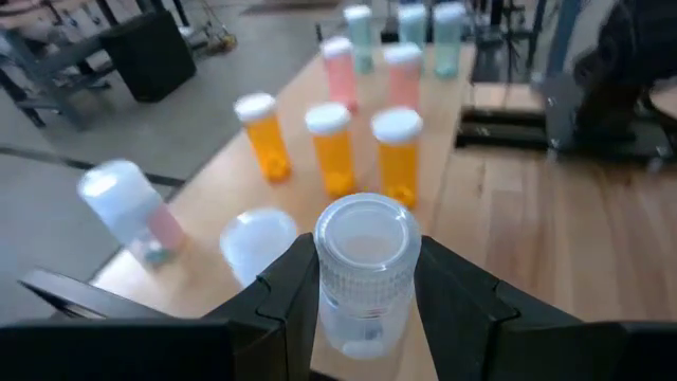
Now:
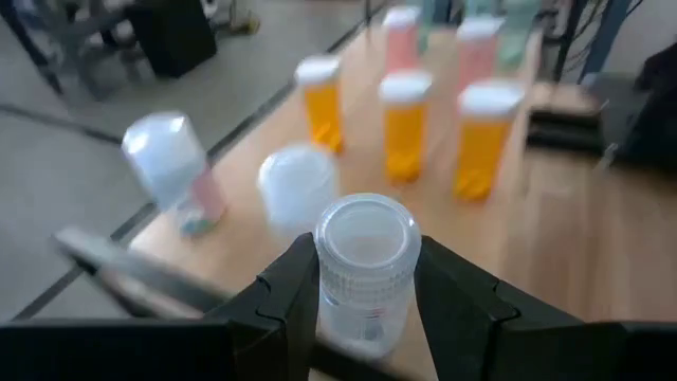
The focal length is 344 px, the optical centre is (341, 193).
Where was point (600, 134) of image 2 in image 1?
[546, 132]
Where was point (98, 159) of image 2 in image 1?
hidden
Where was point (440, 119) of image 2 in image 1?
hidden
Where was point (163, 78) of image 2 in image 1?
[143, 103]
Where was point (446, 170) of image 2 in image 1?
[382, 185]
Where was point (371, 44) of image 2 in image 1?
[324, 67]
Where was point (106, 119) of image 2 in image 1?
[88, 148]
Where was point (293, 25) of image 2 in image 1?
[269, 41]
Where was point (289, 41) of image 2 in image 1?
[266, 57]
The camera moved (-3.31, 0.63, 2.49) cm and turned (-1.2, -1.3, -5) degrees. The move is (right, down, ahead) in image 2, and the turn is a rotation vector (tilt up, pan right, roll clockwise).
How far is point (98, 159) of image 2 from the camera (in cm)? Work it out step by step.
In image 1: hidden, so can't triangulate
Estimated depth: about 215.4 cm
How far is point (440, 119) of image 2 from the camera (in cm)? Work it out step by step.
In image 1: hidden, so can't triangulate
Estimated depth: about 26.8 cm
